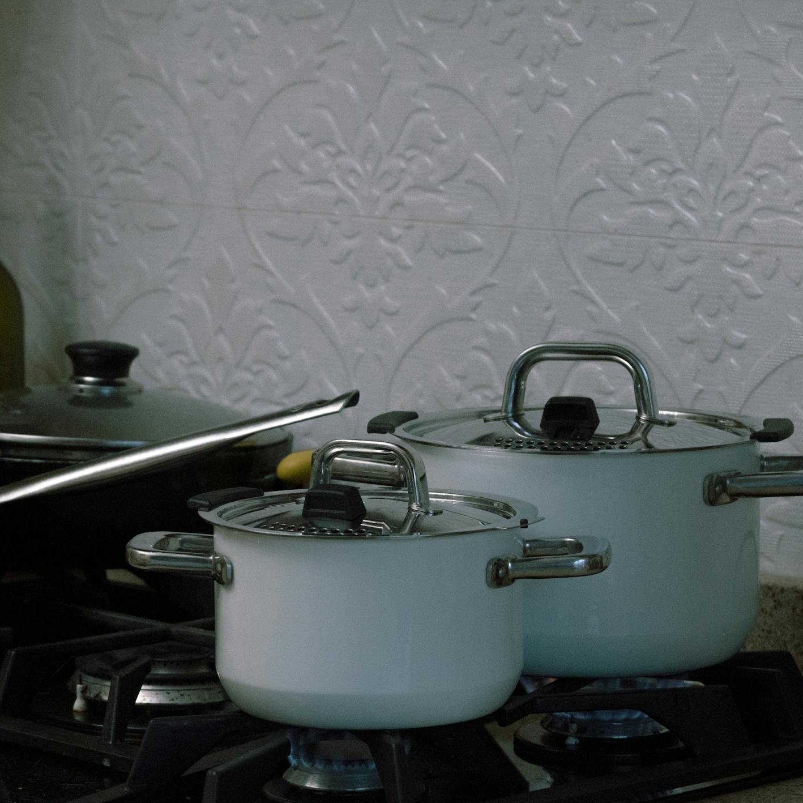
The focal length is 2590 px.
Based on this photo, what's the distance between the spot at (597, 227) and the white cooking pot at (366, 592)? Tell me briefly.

roughly 0.46 m

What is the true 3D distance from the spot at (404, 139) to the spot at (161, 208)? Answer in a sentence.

The distance is about 0.22 m.

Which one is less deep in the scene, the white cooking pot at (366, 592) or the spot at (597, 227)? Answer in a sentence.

Pretty sure it's the white cooking pot at (366, 592).

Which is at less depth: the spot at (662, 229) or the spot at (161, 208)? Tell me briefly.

The spot at (662, 229), it seems.

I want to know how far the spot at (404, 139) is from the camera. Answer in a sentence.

The depth is 1.70 m.

